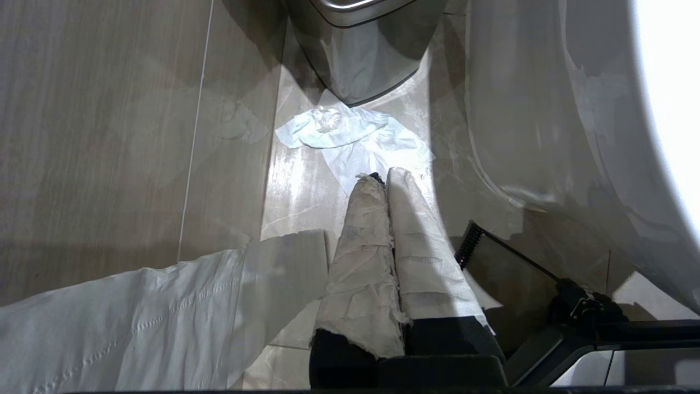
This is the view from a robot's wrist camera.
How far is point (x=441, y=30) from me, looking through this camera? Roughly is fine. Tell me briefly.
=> Estimated at 66cm.
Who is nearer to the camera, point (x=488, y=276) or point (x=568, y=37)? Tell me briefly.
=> Closer: point (x=568, y=37)
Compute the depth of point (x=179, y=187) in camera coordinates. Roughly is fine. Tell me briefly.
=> Its depth is about 35cm.
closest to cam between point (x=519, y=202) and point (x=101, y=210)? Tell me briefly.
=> Should be point (x=101, y=210).
